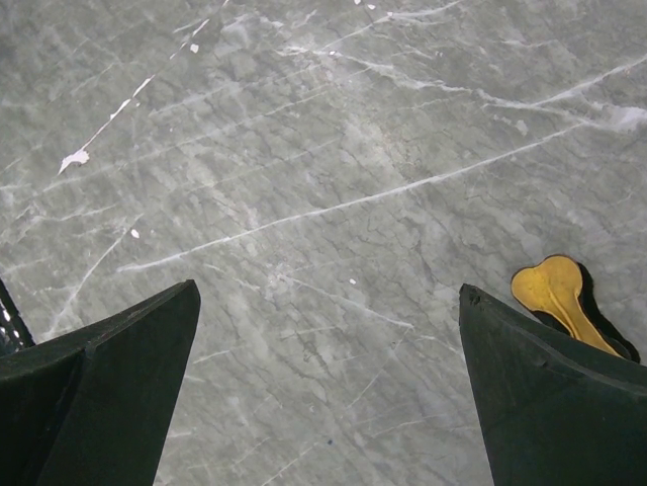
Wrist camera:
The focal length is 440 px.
distance from camera to point (147, 80) (mm): 331
camera depth of point (191, 324) (mm): 144
distance between point (500, 458) and point (191, 324) (mm): 98
depth excess of point (217, 193) over point (571, 312) (mm): 92
depth of point (8, 214) (mm): 377
straight-line distance point (571, 312) to point (607, 217) (mm): 59
